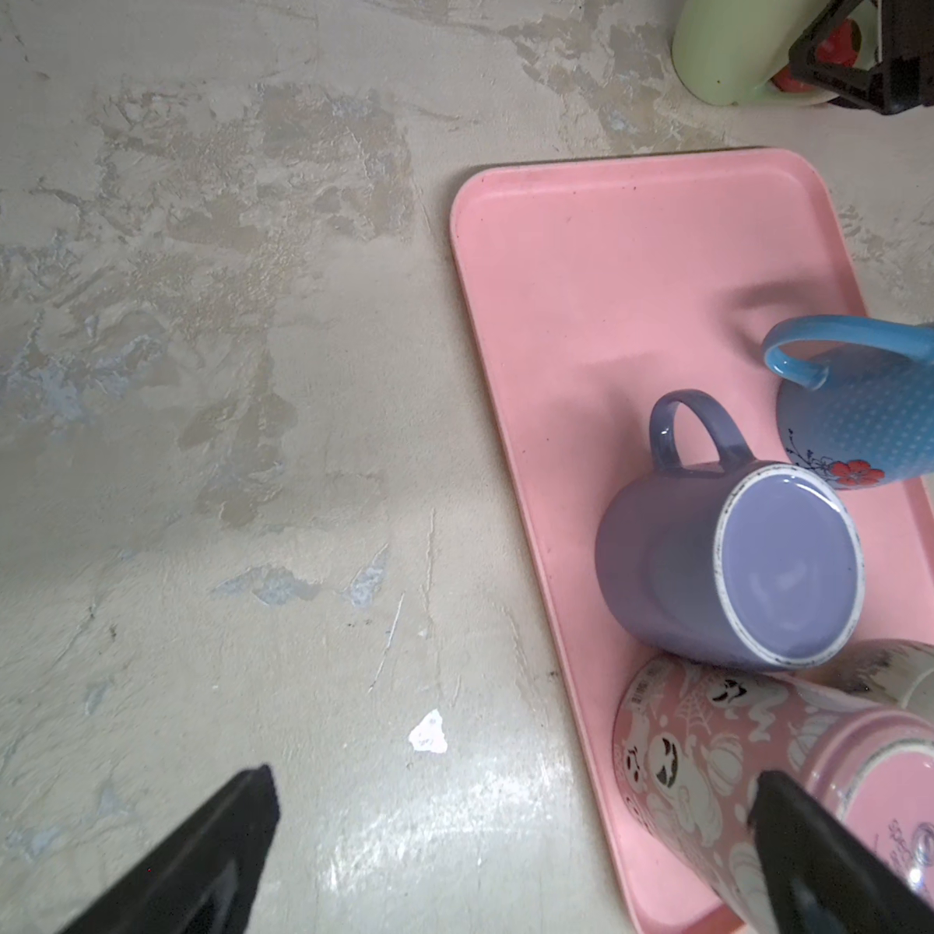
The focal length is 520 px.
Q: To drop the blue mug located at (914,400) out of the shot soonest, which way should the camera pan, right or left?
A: Left
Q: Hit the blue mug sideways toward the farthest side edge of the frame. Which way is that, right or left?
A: Left
